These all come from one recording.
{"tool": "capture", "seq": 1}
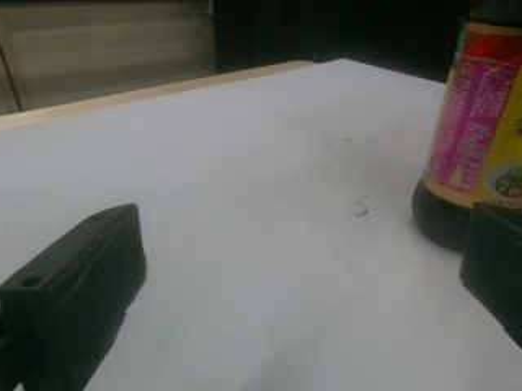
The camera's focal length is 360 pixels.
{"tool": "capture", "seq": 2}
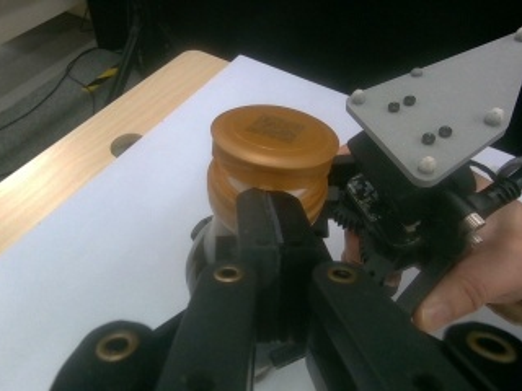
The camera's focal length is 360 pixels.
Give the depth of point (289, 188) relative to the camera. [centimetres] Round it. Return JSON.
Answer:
{"estimate_cm": 12}
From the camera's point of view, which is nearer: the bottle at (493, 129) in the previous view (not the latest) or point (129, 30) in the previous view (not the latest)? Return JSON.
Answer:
{"estimate": "bottle at (493, 129) in the previous view (not the latest)"}
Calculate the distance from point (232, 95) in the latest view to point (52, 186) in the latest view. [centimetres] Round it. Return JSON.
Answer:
{"estimate_cm": 27}
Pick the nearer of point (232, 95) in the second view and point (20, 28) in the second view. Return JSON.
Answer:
{"estimate": "point (232, 95) in the second view"}
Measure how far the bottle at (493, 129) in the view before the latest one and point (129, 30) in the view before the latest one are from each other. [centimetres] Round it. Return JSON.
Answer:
{"estimate_cm": 164}
